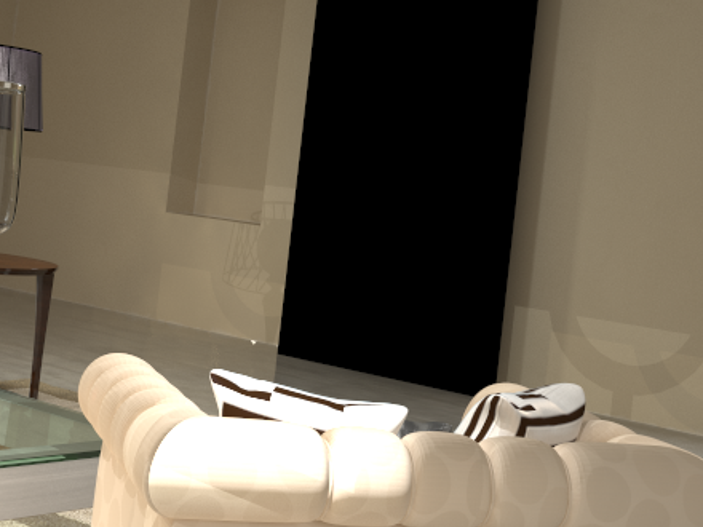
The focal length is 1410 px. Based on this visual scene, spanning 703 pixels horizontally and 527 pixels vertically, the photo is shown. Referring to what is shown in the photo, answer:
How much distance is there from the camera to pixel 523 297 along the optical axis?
6.59 m

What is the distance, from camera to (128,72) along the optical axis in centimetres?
813

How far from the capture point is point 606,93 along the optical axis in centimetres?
636

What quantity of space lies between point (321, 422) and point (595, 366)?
4.52m

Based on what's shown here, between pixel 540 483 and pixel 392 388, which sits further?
pixel 392 388

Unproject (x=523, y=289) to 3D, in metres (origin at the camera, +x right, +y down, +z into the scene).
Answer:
(0.79, 0.12, 6.59)

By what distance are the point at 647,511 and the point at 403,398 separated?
4.10 meters

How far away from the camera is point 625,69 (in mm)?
6307

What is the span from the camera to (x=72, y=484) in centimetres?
272

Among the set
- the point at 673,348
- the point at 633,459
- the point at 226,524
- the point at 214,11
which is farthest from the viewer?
the point at 214,11

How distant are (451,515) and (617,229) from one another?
4537mm

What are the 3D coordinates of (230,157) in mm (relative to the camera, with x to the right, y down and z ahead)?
(-683, -601, 7964)

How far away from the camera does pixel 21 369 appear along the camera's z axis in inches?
221

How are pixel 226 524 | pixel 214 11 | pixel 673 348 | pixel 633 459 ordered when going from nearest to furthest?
pixel 226 524 < pixel 633 459 < pixel 673 348 < pixel 214 11

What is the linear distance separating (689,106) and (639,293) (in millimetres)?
834

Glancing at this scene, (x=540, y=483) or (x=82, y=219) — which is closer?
(x=540, y=483)

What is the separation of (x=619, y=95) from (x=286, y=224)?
1.95 m

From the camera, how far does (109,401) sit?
2114mm

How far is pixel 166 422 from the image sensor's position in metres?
1.84

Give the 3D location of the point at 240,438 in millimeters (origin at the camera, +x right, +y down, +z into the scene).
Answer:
(-144, 224, 1842)

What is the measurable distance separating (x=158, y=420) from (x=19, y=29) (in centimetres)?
729

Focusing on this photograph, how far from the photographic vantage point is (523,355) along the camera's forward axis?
659cm

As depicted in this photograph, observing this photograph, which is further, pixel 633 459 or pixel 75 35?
pixel 75 35
